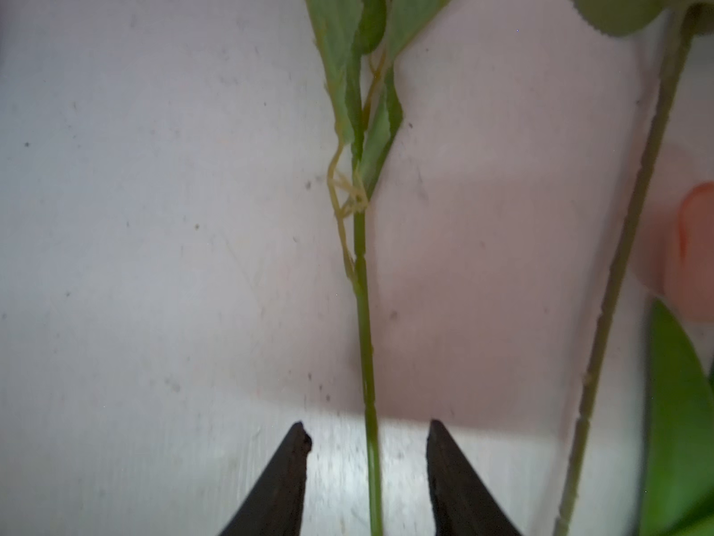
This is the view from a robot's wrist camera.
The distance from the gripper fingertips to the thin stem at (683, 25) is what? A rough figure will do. 184 mm
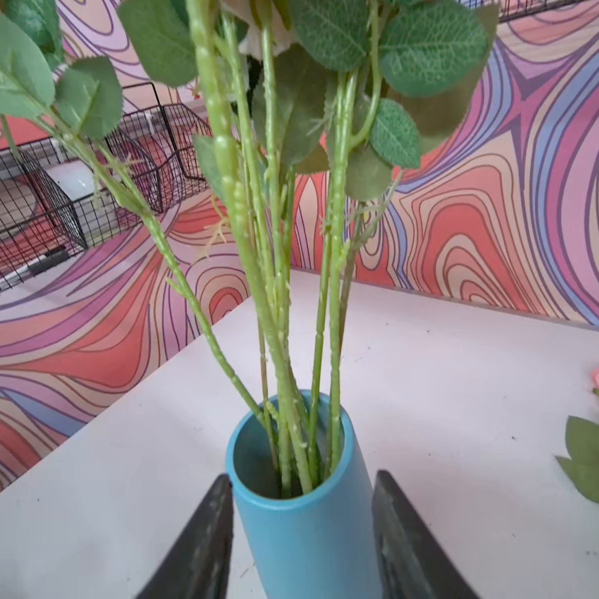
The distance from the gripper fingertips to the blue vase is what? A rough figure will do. 90 mm
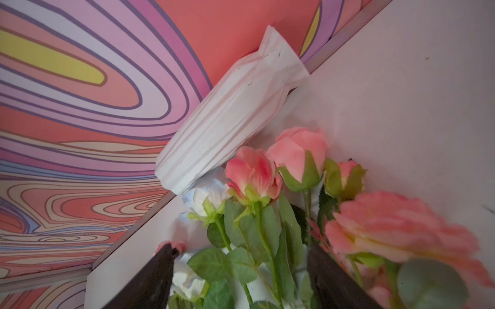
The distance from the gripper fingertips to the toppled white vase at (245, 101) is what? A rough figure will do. 150 mm
